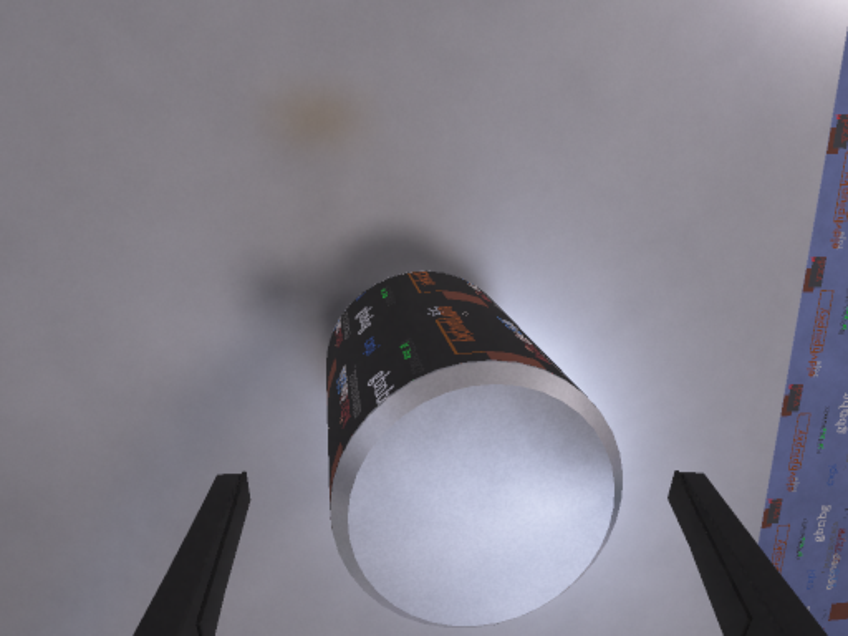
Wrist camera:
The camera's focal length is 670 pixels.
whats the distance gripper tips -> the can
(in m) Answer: 0.009 m.
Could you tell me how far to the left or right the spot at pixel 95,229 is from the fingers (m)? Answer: 0.122 m to the left.
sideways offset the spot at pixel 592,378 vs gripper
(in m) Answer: 0.063 m to the right.
